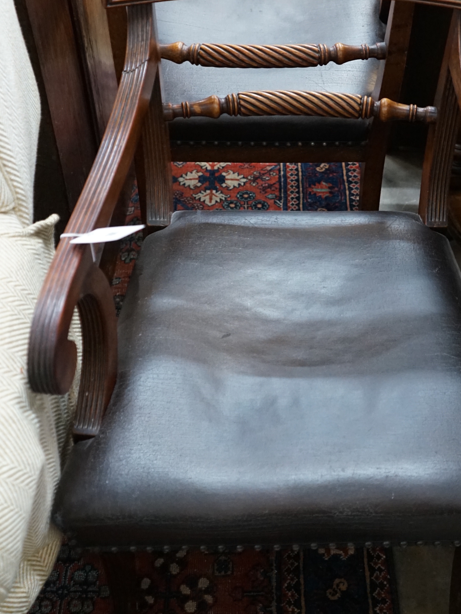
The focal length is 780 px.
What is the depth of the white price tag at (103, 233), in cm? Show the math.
Edge pixels: (61, 237), (144, 225)
Real size ~ 8.4 cm
Size in the image = sqrt((144 - 61)**2 + (237 - 225)**2) = 84 px
Distance = focal length * real size / size in the image = 780 * 8.4 / 84 = 78.0 cm
